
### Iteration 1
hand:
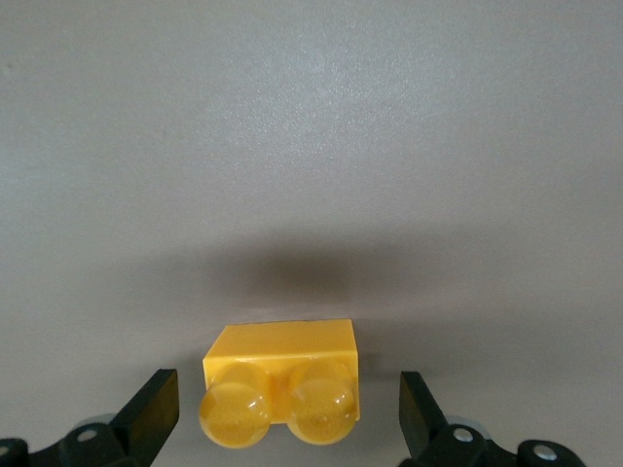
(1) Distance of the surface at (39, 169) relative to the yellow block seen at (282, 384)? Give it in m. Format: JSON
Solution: {"answer_m": 0.146}
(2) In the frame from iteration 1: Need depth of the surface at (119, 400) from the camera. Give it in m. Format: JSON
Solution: {"answer_m": 0.187}
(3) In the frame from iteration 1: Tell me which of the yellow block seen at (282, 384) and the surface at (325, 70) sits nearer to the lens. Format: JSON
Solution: {"answer": "yellow block seen at (282, 384)"}

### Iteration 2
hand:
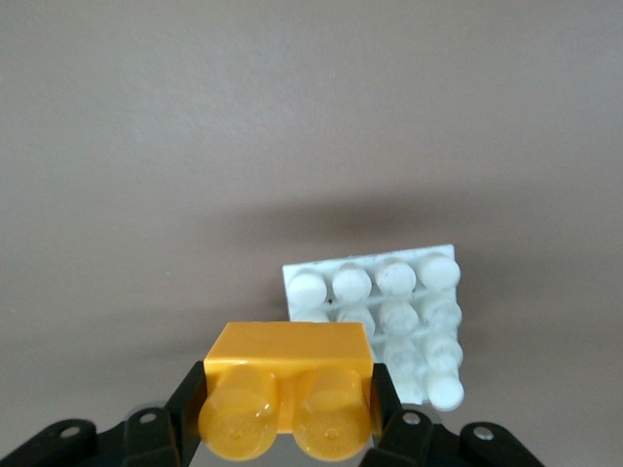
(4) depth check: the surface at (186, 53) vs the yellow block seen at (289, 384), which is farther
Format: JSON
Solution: {"answer": "surface at (186, 53)"}
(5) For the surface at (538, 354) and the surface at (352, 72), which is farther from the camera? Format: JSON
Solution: {"answer": "surface at (538, 354)"}
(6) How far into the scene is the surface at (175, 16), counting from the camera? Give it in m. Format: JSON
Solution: {"answer_m": 0.243}
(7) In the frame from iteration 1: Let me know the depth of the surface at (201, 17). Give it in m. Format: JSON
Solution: {"answer_m": 0.160}
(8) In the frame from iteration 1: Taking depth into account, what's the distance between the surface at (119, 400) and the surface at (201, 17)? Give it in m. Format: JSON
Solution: {"answer_m": 0.184}
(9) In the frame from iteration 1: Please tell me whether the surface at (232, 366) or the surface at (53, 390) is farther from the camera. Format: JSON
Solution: {"answer": "surface at (53, 390)"}
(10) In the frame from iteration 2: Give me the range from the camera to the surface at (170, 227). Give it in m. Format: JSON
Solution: {"answer_m": 0.272}
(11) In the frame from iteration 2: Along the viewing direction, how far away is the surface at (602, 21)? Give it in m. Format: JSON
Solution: {"answer_m": 0.259}
